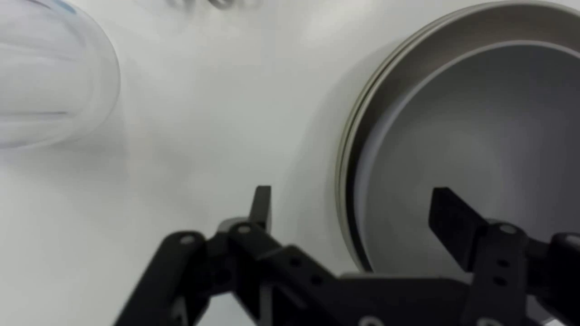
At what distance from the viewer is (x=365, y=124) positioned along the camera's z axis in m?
0.206

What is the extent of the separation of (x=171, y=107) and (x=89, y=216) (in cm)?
9.6

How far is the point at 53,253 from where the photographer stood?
23.4cm

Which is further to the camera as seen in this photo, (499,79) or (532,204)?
(532,204)

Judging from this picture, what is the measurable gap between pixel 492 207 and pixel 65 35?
312mm

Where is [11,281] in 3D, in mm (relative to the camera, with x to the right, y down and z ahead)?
(-197, 83, 234)

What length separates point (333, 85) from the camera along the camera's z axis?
239 mm

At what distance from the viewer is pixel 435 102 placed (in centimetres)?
24.3

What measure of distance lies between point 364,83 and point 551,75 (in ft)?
0.432

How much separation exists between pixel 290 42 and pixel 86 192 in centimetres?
17.4

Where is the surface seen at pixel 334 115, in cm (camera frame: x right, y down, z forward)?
(3.1, -3.6, 24.3)

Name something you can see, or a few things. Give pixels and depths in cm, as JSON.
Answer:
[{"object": "plate", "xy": [498, 23], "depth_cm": 19.7}, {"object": "bowl", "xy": [476, 126], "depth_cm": 25.2}]

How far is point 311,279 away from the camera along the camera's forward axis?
0.086 metres

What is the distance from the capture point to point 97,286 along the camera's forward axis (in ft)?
0.802

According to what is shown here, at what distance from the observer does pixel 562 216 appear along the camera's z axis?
26.1 centimetres

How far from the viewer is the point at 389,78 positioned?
19.7 cm

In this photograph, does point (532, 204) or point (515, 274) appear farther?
point (532, 204)

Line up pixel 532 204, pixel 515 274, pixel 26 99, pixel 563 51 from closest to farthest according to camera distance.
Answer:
1. pixel 515 274
2. pixel 26 99
3. pixel 563 51
4. pixel 532 204
